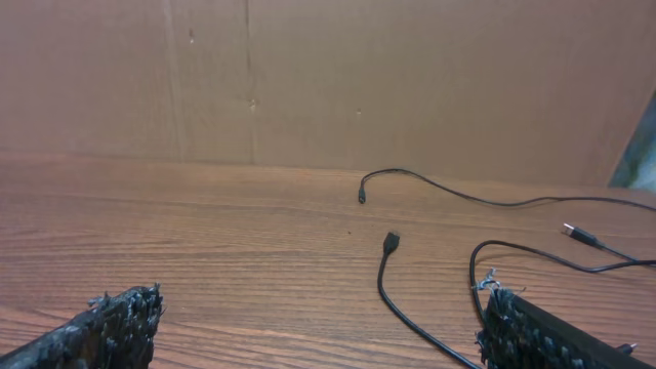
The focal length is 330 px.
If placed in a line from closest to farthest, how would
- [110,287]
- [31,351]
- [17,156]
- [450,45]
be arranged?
1. [31,351]
2. [110,287]
3. [450,45]
4. [17,156]

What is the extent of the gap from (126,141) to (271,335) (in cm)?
53.8

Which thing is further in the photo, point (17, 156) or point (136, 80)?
point (17, 156)

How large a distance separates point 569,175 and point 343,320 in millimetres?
555

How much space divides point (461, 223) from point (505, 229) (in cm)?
6.1

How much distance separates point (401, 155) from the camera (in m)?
0.625

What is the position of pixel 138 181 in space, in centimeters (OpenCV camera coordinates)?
(-31.6, -0.2, 56.2)

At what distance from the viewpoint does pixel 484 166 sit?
2.048 ft

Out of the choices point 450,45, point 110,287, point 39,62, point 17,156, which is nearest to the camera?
point 110,287

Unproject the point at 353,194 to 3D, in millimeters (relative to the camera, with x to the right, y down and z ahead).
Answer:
(46, 18, 549)

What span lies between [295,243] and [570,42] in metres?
0.537

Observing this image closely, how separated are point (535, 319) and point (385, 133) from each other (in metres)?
0.552

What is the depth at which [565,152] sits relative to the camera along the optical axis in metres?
0.602

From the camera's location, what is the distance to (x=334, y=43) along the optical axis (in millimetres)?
551

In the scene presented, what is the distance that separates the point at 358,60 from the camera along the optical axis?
56.0 cm

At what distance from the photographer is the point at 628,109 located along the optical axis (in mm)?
566

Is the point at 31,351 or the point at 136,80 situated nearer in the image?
the point at 31,351

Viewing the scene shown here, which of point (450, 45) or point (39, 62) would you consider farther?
point (39, 62)

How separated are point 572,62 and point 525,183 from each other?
217 mm

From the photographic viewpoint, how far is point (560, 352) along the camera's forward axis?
0.067 meters

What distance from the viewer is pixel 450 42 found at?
21.23 inches

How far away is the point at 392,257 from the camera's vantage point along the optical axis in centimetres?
40.3

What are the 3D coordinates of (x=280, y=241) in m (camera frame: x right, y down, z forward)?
(-0.057, 0.074, 0.424)
